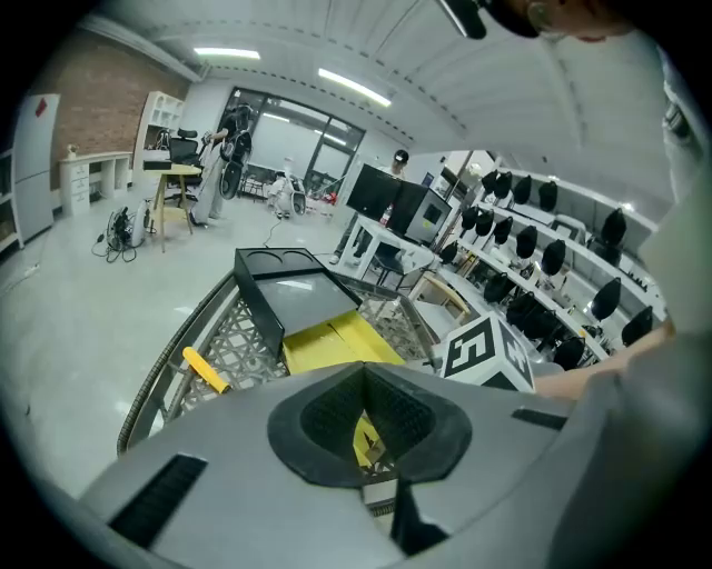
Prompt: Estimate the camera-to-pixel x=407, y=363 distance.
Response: 0.40 metres.

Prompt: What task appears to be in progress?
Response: Handling items on a table with a gripper

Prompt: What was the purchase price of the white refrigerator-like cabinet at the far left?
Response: The price cannot be determined from the photo.

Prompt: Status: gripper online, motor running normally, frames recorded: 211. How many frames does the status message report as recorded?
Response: The status message reports 211 frames recorded.

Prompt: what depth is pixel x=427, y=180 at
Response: 4.19 metres.

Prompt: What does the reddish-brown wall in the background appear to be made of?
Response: The wall appears to be made of brick.

